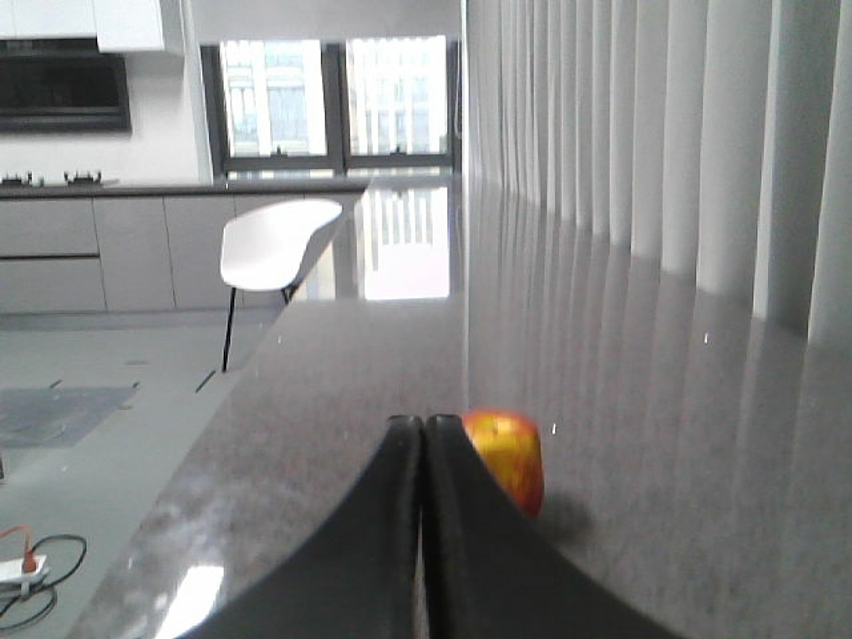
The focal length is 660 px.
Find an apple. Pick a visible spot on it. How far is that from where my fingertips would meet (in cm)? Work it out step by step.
Where the fingertips would meet: pixel (424, 463), depth ≈ 12.0 cm
Apple: pixel (503, 435), depth ≈ 39.9 cm
Ahead = object depth − fingertip depth = 39.9 − 12.0 = 27.9 cm
Right of the fingertips ≈ 4.9 cm
Down from the fingertips ≈ 5.3 cm
Total distance = √(ahead² + right² + down²) = √(27.9² + 4.9² + 5.3²) = 28.8 cm
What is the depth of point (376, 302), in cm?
100.2
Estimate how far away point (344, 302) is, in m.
1.008
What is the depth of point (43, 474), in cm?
228.5
